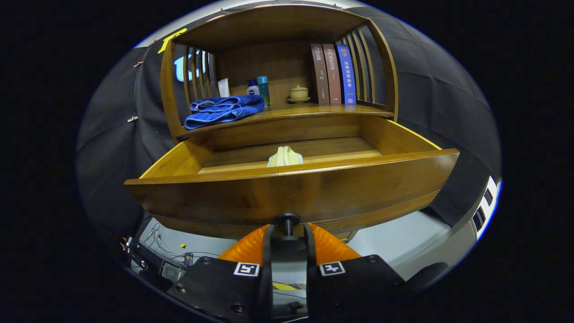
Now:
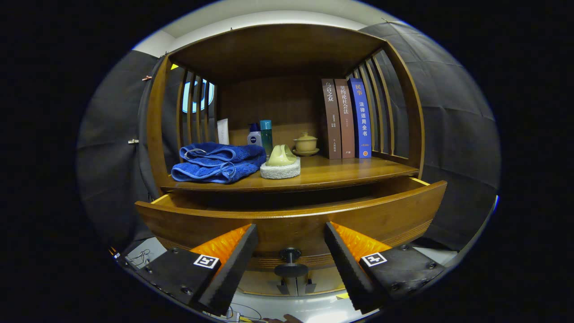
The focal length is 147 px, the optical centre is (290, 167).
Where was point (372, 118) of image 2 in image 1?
[357, 75]
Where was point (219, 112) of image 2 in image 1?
[218, 75]
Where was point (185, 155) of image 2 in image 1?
[196, 108]
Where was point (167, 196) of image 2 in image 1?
[181, 144]
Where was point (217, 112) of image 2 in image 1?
[216, 75]
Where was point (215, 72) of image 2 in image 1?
[213, 43]
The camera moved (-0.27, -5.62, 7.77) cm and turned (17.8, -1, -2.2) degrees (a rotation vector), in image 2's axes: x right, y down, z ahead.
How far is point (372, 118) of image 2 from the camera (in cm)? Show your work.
Same point in image 1: (357, 75)
Lens distortion: too large to triangulate
Depth ~ 34.8 cm
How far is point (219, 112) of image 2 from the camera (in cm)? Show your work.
Same point in image 1: (218, 75)
Lens distortion: too large to triangulate
Depth ~ 50.0 cm
